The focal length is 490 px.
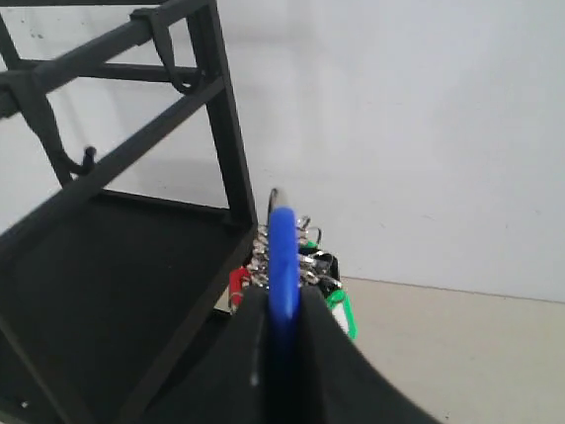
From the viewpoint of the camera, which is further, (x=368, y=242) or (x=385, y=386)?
(x=368, y=242)

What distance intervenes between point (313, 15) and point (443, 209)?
24.1 cm

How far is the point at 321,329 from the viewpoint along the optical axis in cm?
9.4

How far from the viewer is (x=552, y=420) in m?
0.454

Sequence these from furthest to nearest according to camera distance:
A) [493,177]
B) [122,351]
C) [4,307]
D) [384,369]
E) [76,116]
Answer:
[76,116] > [384,369] > [493,177] > [122,351] > [4,307]

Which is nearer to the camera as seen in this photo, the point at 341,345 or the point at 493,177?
the point at 341,345

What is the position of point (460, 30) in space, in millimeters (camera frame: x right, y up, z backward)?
(147, 150, -398)

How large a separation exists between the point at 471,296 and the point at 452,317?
41 mm

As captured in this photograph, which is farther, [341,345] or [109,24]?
[109,24]

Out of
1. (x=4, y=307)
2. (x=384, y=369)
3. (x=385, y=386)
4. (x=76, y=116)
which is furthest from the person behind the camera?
(x=76, y=116)

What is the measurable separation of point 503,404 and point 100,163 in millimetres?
426

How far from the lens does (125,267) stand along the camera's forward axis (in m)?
0.431

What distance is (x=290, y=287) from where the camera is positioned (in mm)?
106

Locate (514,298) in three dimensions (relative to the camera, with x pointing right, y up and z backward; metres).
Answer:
(0.268, -0.100, -0.572)

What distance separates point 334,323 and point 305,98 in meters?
0.405

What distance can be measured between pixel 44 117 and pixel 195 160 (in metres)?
0.354

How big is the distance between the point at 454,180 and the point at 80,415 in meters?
0.384

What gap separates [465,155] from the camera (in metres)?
0.470

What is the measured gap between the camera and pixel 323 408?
69mm

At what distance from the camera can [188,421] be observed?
0.065 m

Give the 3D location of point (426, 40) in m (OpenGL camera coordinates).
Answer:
(0.122, 0.146, -0.411)

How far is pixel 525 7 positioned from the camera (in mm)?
375

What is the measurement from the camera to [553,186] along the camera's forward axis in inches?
18.31
